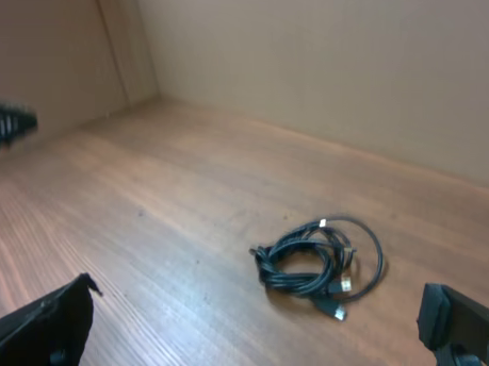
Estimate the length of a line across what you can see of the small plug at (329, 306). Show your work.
Physical size ≈ 4.3 cm
Endpoints: (312, 298), (345, 314)
Size in the image = √((345 − 312)² + (314 − 298)²) = 37 px
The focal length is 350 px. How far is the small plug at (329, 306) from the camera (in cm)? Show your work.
Distance from the camera = focal length × physical size / size in the image = 350 × 4.3 / 37 = 40.7 cm
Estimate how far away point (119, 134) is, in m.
0.88
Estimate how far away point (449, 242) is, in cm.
48.7
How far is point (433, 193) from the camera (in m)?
0.58
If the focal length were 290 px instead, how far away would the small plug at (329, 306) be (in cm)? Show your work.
Distance from the camera = focal length × physical size / size in the image = 290 × 4.3 / 37 = 33.7 cm
